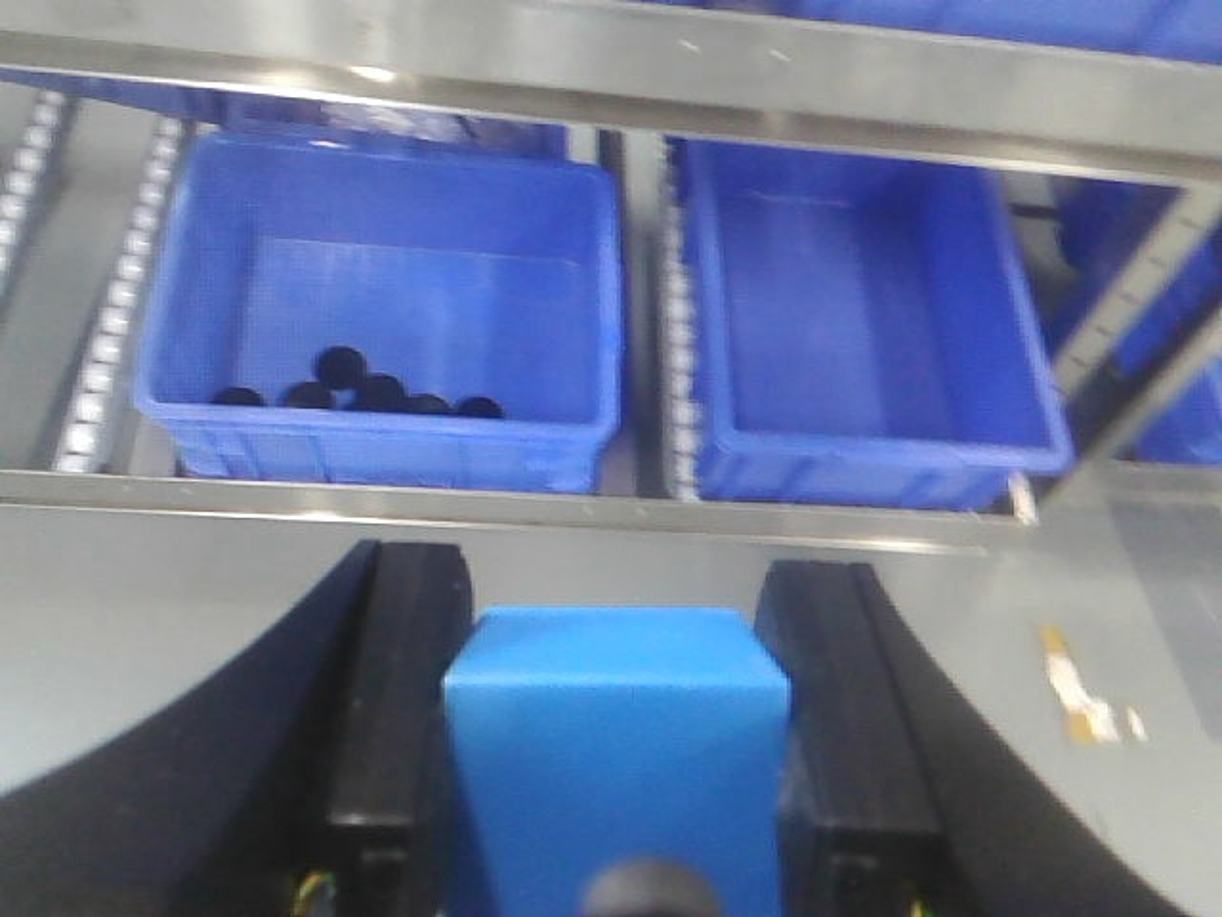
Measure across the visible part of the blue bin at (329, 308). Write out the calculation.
True span ≈ 49.5 cm
Endpoints: (151, 301), (622, 321)
Span in pixels = √((622 − 151)² + (321 − 301)²) = 471 px
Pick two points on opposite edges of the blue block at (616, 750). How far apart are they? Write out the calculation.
True span ≈ 2.8 cm
Endpoints: (616, 610), (616, 864)
Span in pixels = 864 − 610 = 254 px
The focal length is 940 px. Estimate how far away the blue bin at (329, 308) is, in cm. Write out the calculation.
Depth = focal length × true span ÷ span in pixels = 940 × 49.5 ÷ 471 = 98.8 cm
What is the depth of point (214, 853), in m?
0.062
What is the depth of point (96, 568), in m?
1.028
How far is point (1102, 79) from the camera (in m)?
0.596
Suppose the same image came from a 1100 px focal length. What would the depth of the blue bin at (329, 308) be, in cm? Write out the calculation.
Depth = focal length × true span ÷ span in pixels = 1100 × 49.5 ÷ 471 = 115.6 cm
